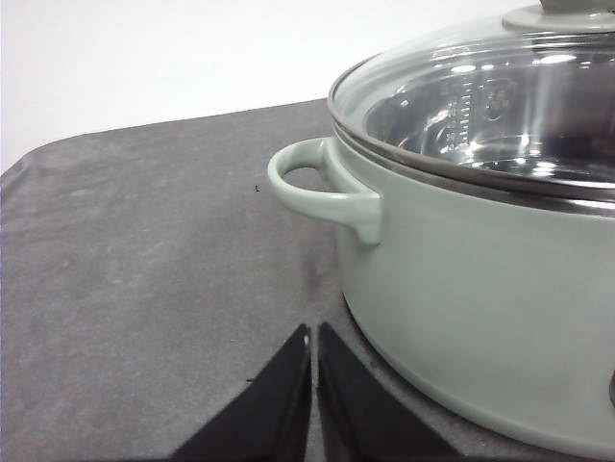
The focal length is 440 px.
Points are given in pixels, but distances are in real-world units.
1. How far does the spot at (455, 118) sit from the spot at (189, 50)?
around 48.9 cm
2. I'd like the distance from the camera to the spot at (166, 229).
around 42.5 cm
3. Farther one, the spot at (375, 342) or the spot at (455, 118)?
the spot at (455, 118)
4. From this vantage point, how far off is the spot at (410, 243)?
around 17.3 cm
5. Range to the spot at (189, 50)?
around 66.1 cm
